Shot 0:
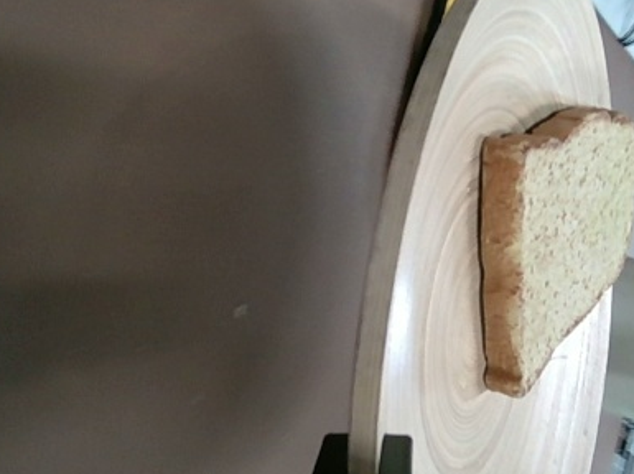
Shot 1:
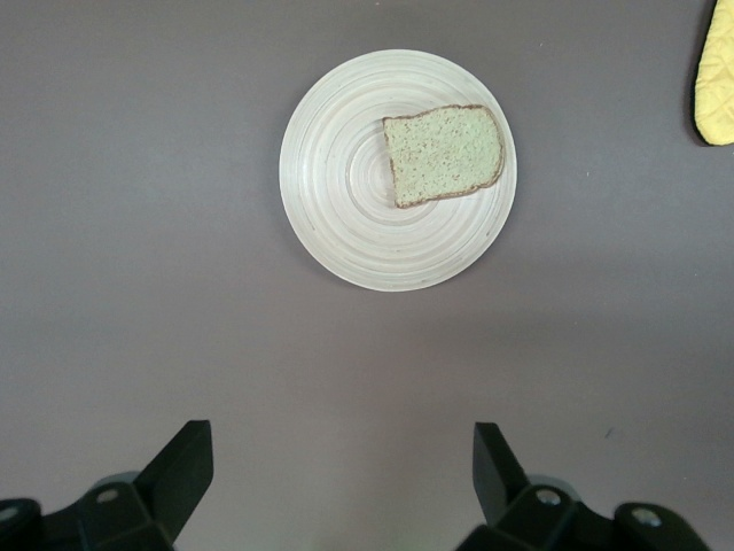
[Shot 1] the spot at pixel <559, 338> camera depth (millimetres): 630
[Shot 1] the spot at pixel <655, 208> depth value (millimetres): 601
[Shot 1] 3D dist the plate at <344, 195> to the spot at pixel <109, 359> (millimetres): 418
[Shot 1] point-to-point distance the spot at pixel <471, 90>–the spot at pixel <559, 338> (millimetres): 358
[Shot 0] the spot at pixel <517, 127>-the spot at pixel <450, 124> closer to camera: spot at pixel <450, 124>
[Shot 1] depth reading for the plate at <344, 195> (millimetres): 596
